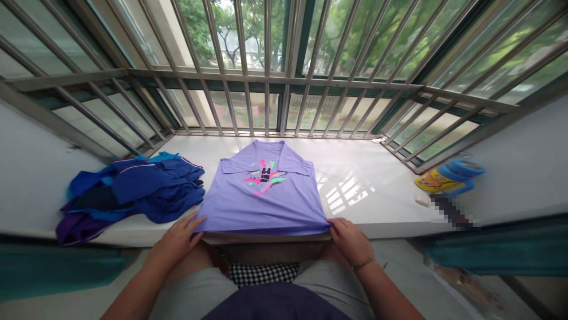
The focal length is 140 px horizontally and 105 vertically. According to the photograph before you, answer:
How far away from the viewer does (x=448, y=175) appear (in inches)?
22.43

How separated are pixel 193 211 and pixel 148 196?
0.157 m

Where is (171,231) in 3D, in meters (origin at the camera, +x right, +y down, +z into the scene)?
(-0.324, 0.299, 0.410)

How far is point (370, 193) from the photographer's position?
3.764 feet

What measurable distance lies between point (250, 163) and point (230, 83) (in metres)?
0.563

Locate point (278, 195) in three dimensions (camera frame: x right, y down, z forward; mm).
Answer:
(-8, 219, 571)

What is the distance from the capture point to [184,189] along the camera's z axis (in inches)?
20.85

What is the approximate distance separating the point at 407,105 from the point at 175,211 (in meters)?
1.342

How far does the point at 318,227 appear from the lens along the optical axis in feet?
1.565

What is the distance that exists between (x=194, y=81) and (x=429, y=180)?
1.265 metres

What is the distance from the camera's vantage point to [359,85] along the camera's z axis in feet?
2.250

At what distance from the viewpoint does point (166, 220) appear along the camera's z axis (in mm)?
471

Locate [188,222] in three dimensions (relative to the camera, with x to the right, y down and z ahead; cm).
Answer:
(-29.5, 28.4, 44.3)

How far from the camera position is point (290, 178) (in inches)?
25.91

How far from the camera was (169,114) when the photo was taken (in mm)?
852

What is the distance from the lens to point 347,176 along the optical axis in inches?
56.74
